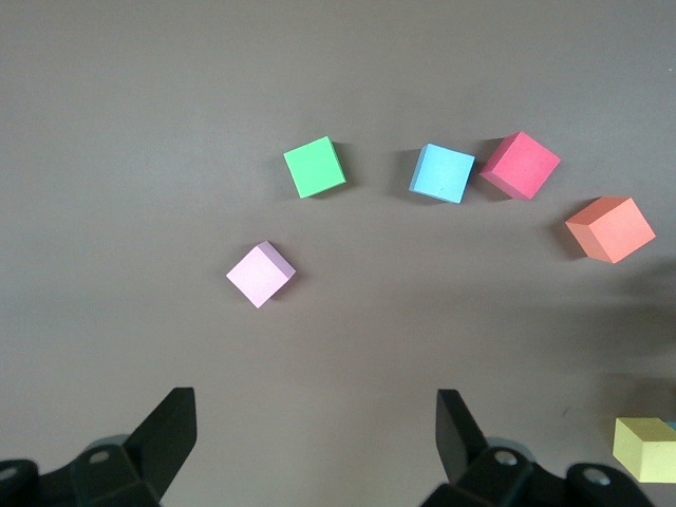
- To pan the camera from the pink cube at (522,164) toward the green block at (313,163), which way should it not turn, right or left?
- Right.
- If tape were laid horizontally from the left edge of the picture, which would it reach using less tape, the pink cube at (522,164) or the green block at (313,163)?
- The green block.
